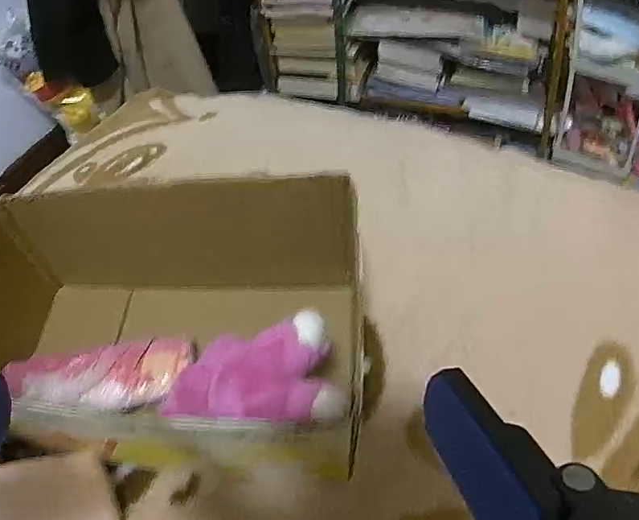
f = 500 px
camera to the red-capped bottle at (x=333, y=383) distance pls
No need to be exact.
Red-capped bottle not found

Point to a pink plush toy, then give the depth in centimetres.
(x=259, y=368), 24 cm

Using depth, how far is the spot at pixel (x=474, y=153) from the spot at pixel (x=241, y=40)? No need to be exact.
Approximately 87 cm

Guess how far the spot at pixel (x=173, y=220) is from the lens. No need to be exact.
Approximately 31 cm

